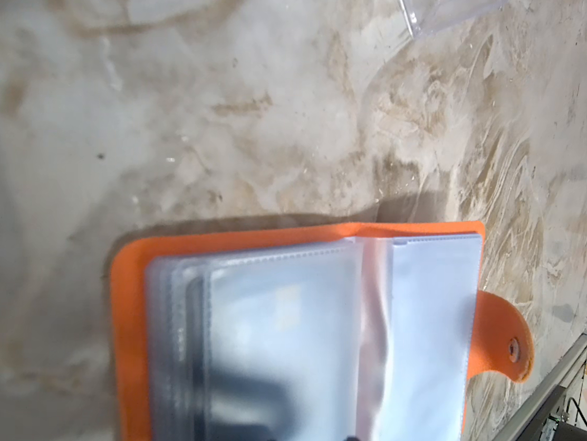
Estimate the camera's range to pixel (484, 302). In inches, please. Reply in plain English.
From the lens, pixel (484, 302) is about 6.1 in away.
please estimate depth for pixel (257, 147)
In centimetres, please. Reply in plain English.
Pixel (257, 147) is at a depth of 10.0 cm.
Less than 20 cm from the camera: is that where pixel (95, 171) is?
Yes
